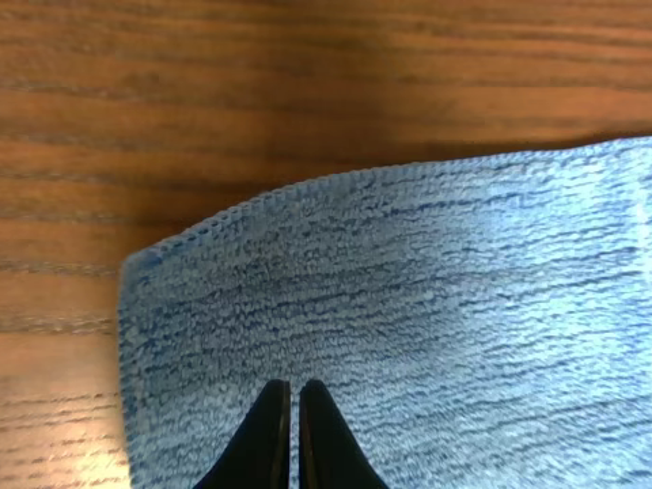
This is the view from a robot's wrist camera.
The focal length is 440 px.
Is the spot at pixel (594, 46) less than 8 cm out from the lens? (yes/no)
Answer: no
From the camera, how far is the spot at pixel (497, 171)? No need to be exact.
Answer: 13 cm
Tell me how far it is between the spot at pixel (497, 171) and the spot at pixel (98, 387). No need to be exact.
Answer: 12 cm
